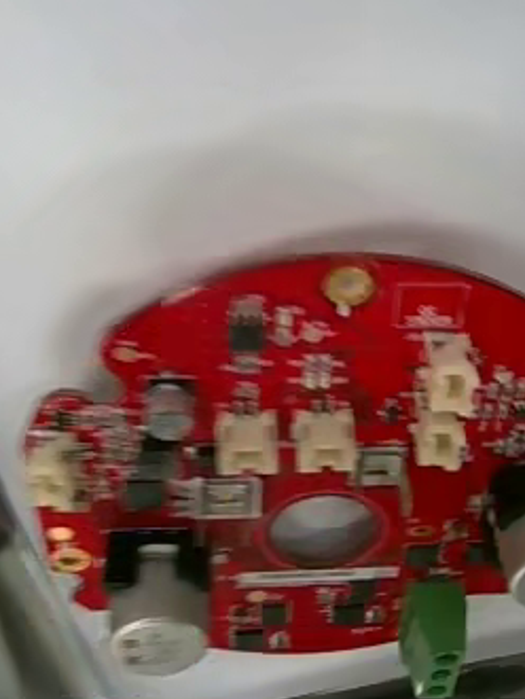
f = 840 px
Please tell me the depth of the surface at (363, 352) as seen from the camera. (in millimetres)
114 millimetres
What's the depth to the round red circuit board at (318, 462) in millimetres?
119 millimetres
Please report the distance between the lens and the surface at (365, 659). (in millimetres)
165 millimetres
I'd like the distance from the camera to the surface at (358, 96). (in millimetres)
111 millimetres
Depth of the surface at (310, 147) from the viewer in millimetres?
114 millimetres
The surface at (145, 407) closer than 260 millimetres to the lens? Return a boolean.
true
